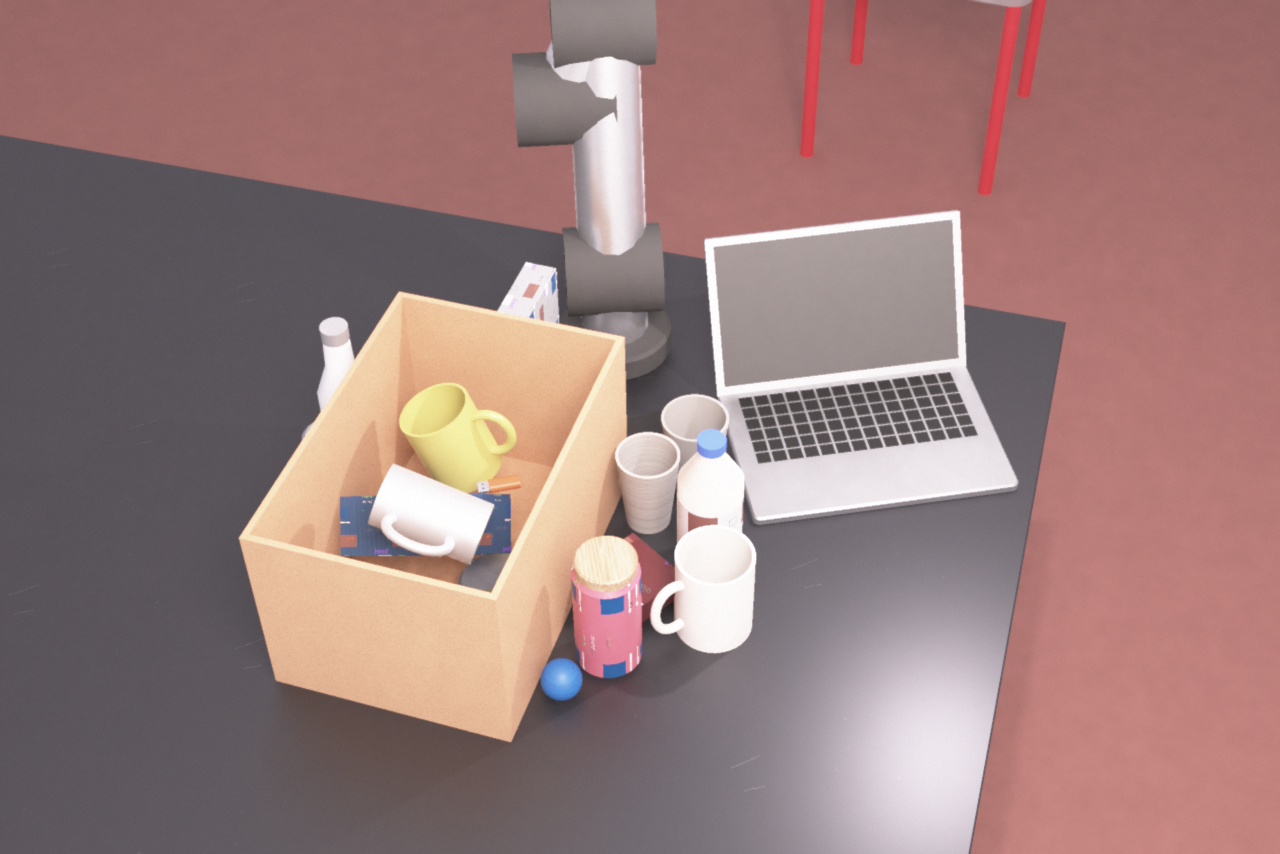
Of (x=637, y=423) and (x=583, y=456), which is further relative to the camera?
(x=637, y=423)

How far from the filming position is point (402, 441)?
1.963 metres

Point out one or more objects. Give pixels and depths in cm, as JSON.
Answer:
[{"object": "laptop", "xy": [849, 368], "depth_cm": 207.1}]

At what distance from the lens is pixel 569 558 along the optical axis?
5.869 feet

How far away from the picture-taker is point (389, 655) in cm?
167.7

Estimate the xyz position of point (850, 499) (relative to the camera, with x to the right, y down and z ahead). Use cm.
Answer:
(23.8, 8.2, 193.2)

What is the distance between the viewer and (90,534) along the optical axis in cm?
192.3

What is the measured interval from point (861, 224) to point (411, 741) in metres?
0.805

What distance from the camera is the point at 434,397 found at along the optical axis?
6.055ft

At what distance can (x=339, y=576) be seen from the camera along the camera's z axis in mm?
1612

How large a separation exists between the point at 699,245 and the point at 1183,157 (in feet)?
3.471

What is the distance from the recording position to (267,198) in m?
2.370

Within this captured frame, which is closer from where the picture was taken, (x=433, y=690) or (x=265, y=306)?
(x=433, y=690)

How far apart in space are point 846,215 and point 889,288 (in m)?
1.428

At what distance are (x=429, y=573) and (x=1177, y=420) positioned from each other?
1.652m

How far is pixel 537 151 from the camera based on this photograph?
3623 mm

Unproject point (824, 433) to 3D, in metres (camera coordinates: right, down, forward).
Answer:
(0.216, 0.008, 2.008)

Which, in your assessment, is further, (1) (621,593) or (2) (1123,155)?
(2) (1123,155)
